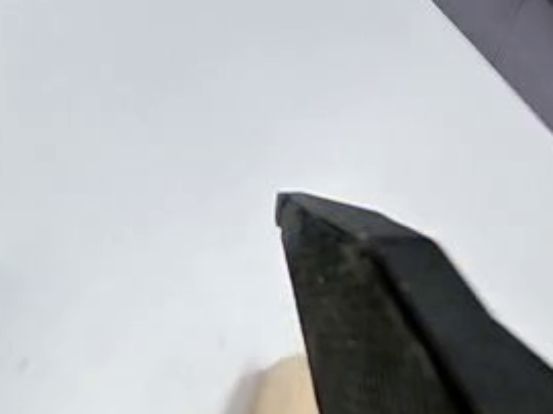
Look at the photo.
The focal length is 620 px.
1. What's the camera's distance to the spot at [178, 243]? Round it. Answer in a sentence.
The spot at [178, 243] is at a depth of 0.18 meters.
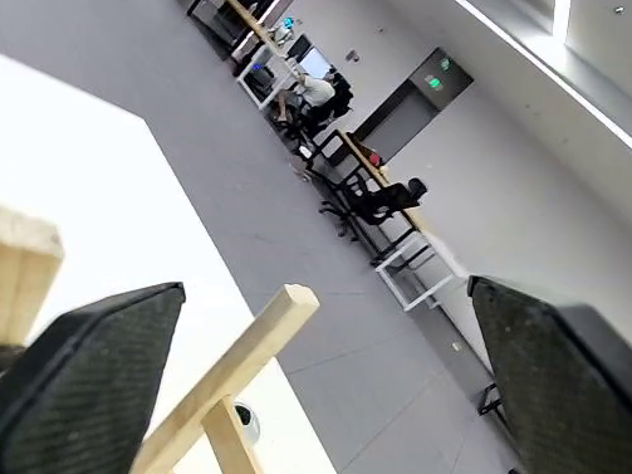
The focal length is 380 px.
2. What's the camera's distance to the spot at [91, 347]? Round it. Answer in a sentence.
The spot at [91, 347] is at a depth of 0.06 meters.
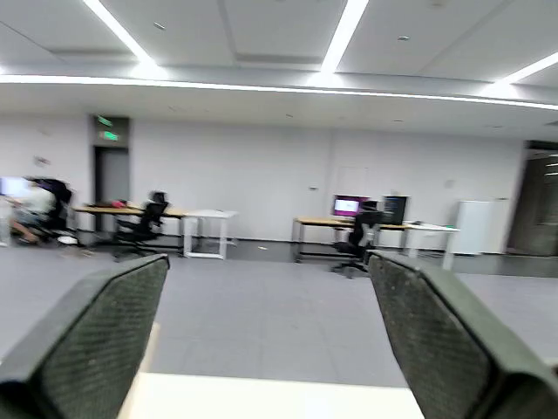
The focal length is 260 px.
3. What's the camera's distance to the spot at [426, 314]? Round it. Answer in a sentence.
The spot at [426, 314] is at a depth of 0.07 meters.
